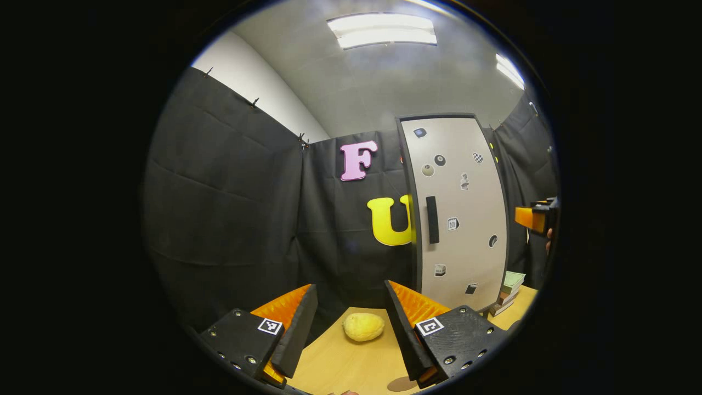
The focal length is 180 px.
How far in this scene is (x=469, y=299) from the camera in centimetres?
48.3
